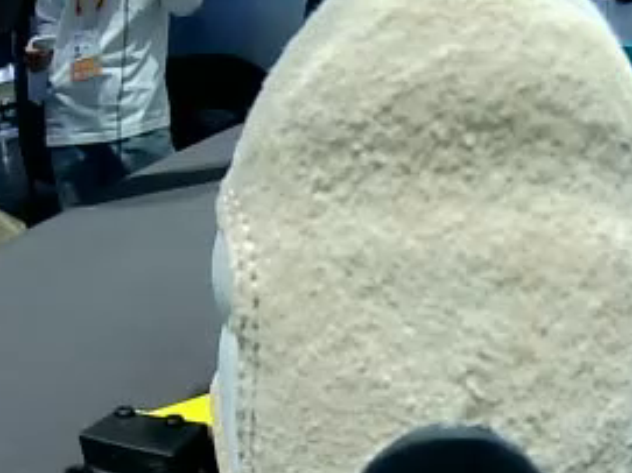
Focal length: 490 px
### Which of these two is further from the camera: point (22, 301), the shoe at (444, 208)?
Point (22, 301)

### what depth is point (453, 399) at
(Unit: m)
0.055 meters

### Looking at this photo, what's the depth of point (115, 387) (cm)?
18.7 centimeters

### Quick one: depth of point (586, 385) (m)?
0.053 meters

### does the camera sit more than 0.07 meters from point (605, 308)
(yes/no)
No

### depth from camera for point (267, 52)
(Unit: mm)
2554 millimeters

